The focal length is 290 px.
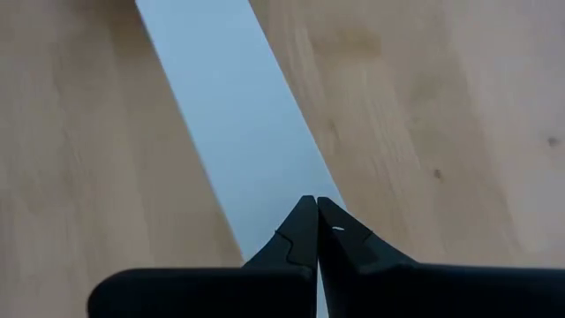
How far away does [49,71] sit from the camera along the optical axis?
200 millimetres

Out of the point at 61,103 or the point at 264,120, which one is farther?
the point at 61,103

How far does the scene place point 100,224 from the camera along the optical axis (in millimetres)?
186

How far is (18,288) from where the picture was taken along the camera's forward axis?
0.185 m

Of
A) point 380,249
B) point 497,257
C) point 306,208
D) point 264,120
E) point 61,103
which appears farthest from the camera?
point 61,103

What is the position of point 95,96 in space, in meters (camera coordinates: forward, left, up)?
(0.197, 0.130, 0.044)

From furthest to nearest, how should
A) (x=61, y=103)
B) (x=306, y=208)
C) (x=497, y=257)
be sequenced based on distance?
(x=61, y=103)
(x=497, y=257)
(x=306, y=208)

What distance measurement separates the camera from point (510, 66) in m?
0.182

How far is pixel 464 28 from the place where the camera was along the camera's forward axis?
18.7cm

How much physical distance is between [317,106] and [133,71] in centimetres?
12.9

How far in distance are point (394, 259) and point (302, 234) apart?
0.023m

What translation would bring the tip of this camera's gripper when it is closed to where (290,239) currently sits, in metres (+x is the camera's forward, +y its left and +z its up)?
(-0.039, 0.009, -0.001)

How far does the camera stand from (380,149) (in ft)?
0.595

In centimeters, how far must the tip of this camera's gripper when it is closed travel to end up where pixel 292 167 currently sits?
2.0

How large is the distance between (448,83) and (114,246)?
0.786ft

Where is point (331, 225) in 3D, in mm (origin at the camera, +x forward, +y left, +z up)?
(78, -13, -18)

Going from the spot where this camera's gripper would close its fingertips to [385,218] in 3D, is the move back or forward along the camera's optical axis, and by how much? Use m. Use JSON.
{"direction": "forward", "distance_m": 0.067}

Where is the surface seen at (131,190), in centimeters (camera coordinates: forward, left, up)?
(18.8, 10.1, -2.0)

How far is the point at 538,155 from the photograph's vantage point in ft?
0.573

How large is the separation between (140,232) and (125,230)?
10mm

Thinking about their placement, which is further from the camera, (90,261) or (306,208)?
(90,261)

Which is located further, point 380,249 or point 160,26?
point 160,26

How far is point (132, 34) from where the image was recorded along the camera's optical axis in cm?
20.0

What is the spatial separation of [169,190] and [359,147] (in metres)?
0.126

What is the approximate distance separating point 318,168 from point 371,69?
103mm

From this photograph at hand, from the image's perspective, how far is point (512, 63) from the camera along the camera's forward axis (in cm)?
18.2

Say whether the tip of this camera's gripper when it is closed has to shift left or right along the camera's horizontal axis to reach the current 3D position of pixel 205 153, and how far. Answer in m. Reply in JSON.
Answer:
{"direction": "left", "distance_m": 0.044}
